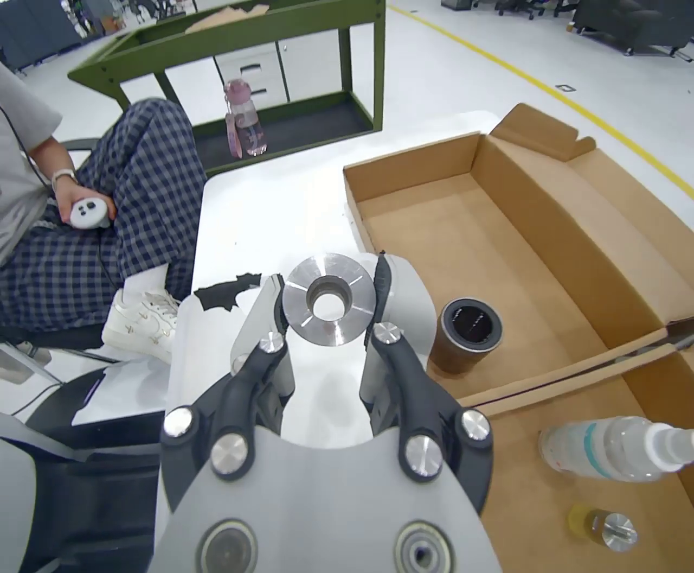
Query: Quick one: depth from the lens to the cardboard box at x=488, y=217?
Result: Around 35.8cm.
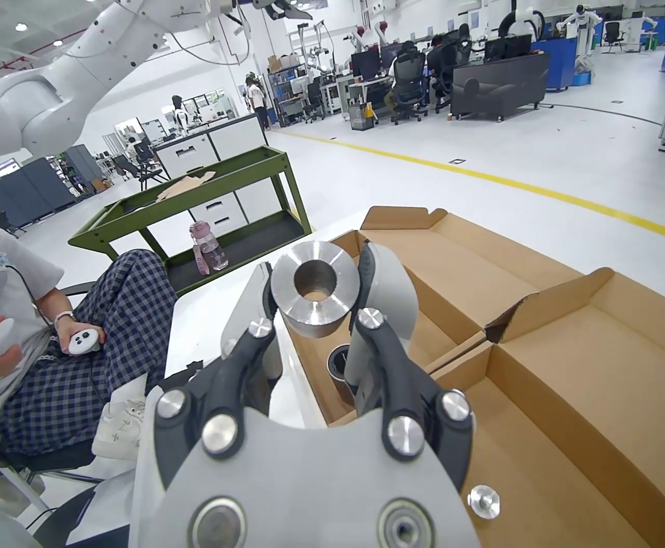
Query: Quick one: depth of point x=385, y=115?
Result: Around 449.8cm.
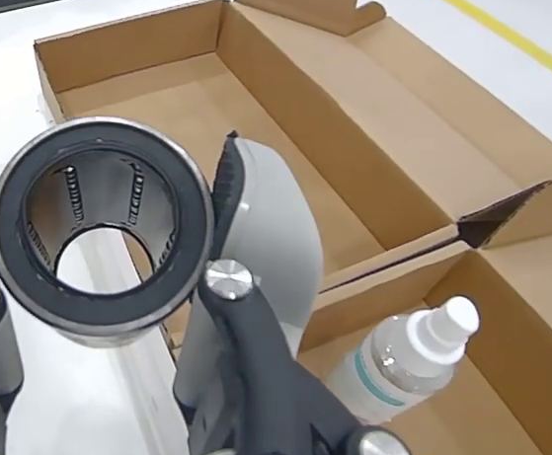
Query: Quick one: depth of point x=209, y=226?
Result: Around 10.6cm.
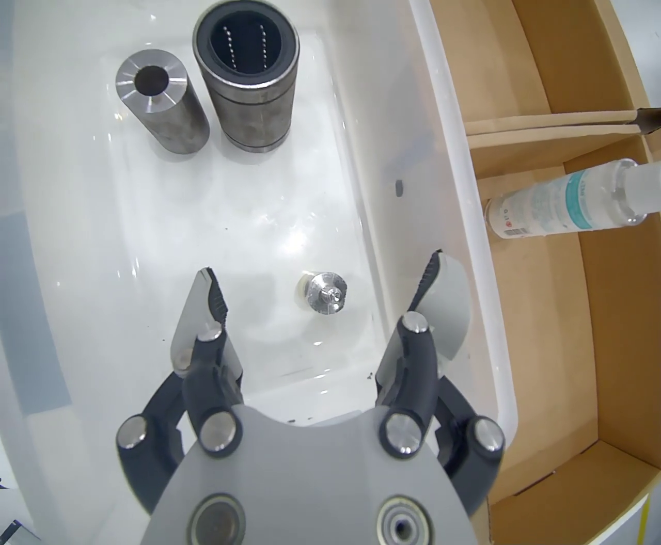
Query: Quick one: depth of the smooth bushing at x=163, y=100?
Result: Around 12.7cm.
